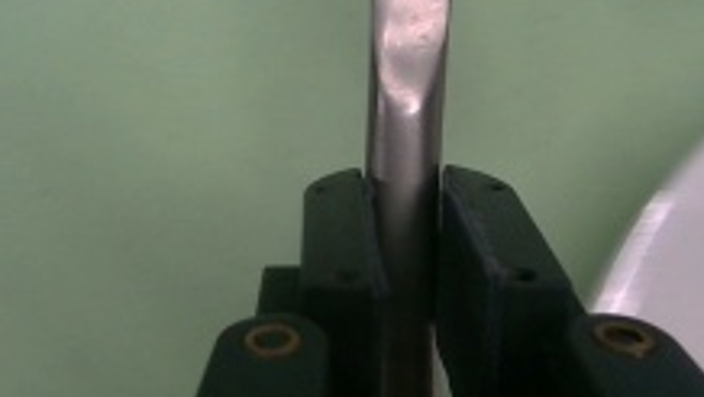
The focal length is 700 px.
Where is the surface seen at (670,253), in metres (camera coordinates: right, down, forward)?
(0.057, 0.010, 0.127)

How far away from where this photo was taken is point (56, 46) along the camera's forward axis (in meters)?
0.185

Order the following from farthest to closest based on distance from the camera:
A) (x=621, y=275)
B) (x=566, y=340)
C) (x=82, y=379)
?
1. (x=82, y=379)
2. (x=621, y=275)
3. (x=566, y=340)

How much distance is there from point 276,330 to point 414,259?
1.10 inches

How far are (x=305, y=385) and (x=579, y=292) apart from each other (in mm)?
111

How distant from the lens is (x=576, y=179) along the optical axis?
0.536 feet

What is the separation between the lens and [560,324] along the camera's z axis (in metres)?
0.074

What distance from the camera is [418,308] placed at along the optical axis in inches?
3.68

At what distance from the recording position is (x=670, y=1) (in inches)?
6.53

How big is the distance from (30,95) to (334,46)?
0.269ft

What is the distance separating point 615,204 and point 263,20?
0.318 feet

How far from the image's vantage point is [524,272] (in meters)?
0.076

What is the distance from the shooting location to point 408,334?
9.3 centimetres

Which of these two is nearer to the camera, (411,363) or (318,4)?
(411,363)

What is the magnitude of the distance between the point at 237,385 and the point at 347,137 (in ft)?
0.372

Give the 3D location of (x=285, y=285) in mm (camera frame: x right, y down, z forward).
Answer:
(-8, 11, 86)

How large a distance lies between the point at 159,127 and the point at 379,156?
0.099 m

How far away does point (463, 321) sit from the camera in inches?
3.24

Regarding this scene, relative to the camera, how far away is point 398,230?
9.4cm

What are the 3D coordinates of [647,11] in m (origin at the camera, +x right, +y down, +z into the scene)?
(0.070, -0.044, 0.166)

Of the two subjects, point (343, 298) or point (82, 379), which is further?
point (82, 379)

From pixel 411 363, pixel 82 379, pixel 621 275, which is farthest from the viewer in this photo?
pixel 82 379
